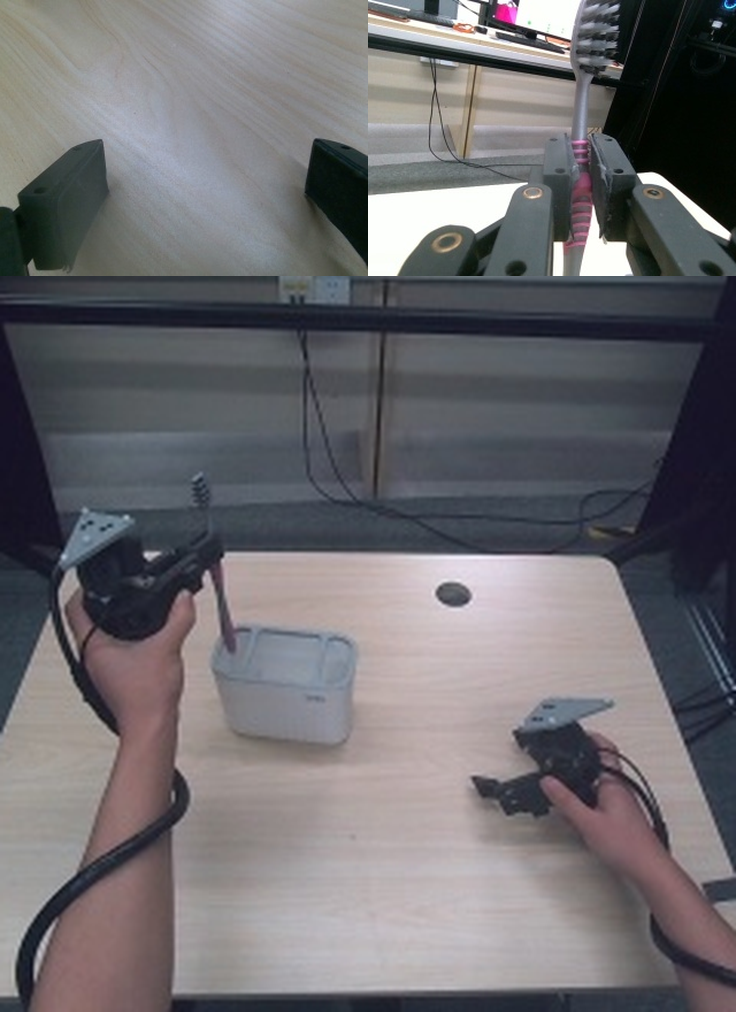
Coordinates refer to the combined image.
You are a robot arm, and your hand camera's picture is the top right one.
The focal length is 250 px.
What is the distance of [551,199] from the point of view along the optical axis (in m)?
0.069

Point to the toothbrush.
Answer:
(586, 98)

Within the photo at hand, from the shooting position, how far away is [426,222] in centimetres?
35.3

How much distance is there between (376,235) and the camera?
319mm

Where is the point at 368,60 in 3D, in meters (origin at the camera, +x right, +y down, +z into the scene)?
(-0.817, -0.346, 1.115)

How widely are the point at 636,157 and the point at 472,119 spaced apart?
42.09 inches

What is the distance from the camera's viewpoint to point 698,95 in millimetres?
1293

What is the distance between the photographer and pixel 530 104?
1.642 metres

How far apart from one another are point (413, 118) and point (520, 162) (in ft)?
2.445

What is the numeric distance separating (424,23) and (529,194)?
1.496 meters

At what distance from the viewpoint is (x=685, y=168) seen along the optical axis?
134.5 cm

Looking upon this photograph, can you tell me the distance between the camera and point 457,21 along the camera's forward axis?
148.6 cm

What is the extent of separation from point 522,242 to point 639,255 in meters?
0.037

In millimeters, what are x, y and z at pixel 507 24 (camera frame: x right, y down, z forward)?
(-288, -738, 1626)

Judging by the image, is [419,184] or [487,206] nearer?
[487,206]

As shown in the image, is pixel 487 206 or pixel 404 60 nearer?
pixel 487 206

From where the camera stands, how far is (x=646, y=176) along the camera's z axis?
646 mm
